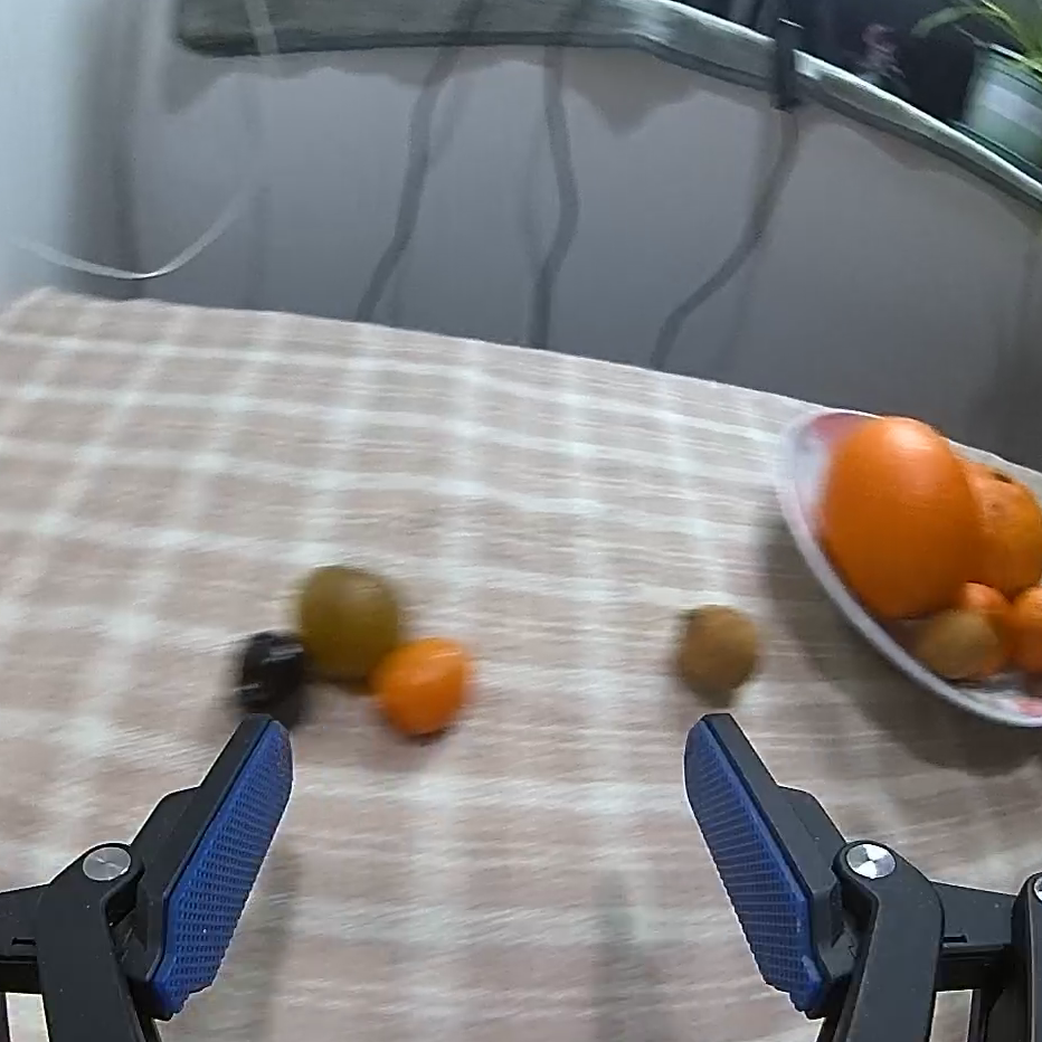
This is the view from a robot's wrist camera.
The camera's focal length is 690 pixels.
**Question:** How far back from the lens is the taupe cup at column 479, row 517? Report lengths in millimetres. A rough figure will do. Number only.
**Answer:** no taupe cup in view

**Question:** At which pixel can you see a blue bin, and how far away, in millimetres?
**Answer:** no blue bin in view

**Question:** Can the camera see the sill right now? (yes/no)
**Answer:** yes

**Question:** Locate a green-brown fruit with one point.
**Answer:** column 349, row 621

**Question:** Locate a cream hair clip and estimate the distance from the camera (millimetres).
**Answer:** can't see any cream hair clip

